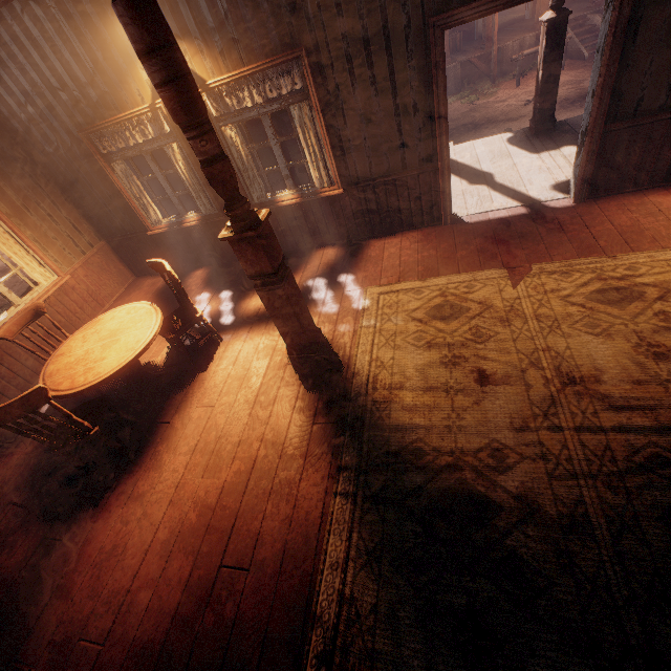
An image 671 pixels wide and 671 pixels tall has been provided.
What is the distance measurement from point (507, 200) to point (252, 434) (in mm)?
4728

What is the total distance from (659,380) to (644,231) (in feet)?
7.04

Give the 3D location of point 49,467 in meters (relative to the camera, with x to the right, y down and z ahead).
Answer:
(-3.22, 1.49, 3.79)

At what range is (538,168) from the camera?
5312 millimetres

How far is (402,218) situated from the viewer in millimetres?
5031

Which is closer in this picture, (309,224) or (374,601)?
(374,601)

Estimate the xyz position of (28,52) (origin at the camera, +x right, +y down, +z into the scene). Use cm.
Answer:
(-391, -360, 427)

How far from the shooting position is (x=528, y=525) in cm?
216

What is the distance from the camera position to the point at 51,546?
307 centimetres

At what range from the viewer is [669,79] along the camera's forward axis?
3.50 metres

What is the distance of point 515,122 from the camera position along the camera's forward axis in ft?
31.1

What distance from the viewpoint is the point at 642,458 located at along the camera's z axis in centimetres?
224

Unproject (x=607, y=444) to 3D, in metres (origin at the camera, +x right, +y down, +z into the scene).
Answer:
(1.91, 0.76, 2.36)

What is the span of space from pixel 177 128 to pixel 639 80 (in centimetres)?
546

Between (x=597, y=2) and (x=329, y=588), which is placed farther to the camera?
(x=597, y=2)

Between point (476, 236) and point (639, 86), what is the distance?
2104 millimetres

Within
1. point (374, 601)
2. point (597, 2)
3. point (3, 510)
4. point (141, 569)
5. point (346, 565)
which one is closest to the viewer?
point (374, 601)

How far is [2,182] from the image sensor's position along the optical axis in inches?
192

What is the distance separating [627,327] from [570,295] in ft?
1.89

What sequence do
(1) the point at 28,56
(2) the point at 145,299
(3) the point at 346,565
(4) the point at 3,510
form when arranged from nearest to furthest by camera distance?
(3) the point at 346,565 → (4) the point at 3,510 → (1) the point at 28,56 → (2) the point at 145,299

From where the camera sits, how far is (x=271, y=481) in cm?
291

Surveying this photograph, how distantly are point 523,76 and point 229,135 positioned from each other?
12878 mm

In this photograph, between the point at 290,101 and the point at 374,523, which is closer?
the point at 374,523
